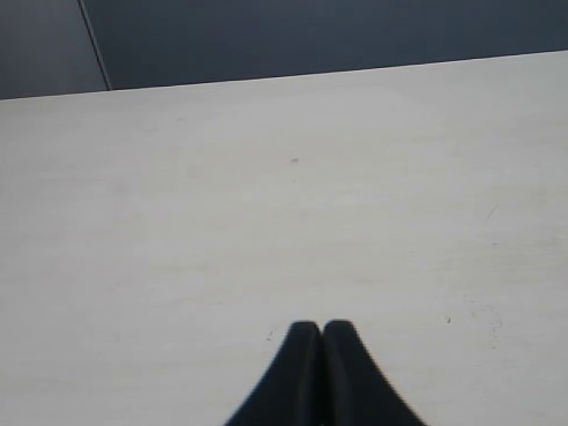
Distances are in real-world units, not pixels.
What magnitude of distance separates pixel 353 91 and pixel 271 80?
0.107m

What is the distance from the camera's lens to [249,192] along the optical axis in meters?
0.494

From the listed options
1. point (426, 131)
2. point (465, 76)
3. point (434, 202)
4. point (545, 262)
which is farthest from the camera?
point (465, 76)

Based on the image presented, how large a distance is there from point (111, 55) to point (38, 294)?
2.122 feet

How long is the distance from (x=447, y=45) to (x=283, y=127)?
48.3 centimetres

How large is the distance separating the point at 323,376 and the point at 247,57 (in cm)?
91.2

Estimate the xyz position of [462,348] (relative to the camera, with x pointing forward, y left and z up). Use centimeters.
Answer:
(32.8, -10.4, -7.9)

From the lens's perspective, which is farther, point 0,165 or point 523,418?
point 0,165

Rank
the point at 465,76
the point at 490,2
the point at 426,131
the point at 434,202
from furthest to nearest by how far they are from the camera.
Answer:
1. the point at 490,2
2. the point at 465,76
3. the point at 426,131
4. the point at 434,202

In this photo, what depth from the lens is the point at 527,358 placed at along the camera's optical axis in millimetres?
317

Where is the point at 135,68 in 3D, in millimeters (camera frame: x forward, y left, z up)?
(976, 248, 243)

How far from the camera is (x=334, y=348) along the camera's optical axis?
4.16 inches

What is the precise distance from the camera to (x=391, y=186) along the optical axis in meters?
0.476

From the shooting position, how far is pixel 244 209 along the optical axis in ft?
1.549

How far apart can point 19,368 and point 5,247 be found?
139 mm

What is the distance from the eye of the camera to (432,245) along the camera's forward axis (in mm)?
407

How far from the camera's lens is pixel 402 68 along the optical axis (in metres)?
0.675

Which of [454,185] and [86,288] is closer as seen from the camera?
[86,288]

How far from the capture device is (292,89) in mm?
658

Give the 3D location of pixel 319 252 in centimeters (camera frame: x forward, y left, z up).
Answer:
(41.7, -2.6, -2.9)

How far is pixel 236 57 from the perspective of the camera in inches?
37.78

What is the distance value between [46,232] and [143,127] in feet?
0.594

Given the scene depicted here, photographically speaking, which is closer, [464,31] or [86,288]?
[86,288]
